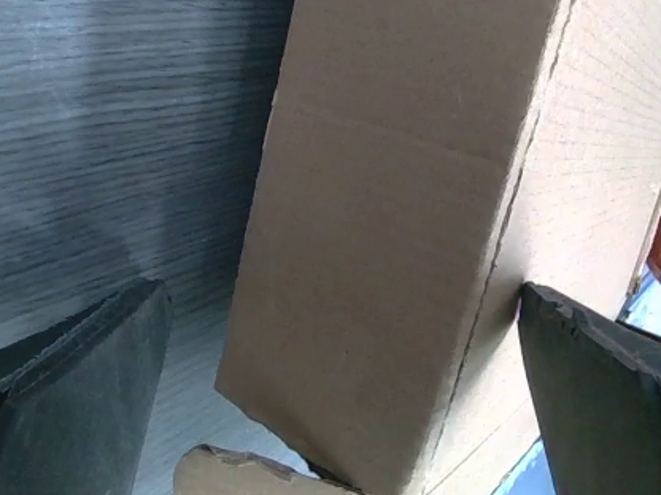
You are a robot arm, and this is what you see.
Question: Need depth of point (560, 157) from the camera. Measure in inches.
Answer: 5.3in

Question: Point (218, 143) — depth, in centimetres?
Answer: 16.5cm

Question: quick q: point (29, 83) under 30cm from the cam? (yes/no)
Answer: yes

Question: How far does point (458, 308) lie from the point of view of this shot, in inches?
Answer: 4.7in

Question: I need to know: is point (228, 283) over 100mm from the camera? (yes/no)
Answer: yes

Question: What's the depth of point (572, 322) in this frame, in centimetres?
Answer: 11.1cm

